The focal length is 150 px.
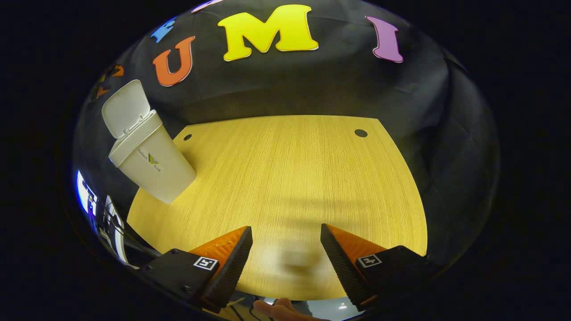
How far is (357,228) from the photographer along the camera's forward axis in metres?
0.271

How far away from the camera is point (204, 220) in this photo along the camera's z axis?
314 millimetres

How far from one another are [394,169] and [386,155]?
2.70 inches

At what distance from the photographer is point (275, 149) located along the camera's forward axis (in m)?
0.478

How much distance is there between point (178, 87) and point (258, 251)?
2.666 feet

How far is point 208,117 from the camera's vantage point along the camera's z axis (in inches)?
24.88

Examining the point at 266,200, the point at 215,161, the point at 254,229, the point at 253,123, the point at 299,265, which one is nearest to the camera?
the point at 299,265

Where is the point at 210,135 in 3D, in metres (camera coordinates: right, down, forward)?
(-0.356, -0.157, 0.593)

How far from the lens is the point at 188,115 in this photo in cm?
60.4

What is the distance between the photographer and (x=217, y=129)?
621mm

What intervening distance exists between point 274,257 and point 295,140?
0.420 meters

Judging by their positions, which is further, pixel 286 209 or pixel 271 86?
pixel 271 86

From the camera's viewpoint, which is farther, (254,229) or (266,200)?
(266,200)

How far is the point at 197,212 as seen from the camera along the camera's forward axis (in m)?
0.331

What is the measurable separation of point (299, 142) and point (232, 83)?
39.9cm

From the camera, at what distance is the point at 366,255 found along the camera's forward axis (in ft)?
0.242

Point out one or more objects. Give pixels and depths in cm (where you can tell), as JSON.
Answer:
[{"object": "tabletop", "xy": [289, 187], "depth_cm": 37.1}, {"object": "garbage bin", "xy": [151, 162]}, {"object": "black cloth wall", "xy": [312, 84], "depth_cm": 46.5}]

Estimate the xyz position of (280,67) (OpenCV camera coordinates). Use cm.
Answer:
(-1.9, -40.7, 40.9)
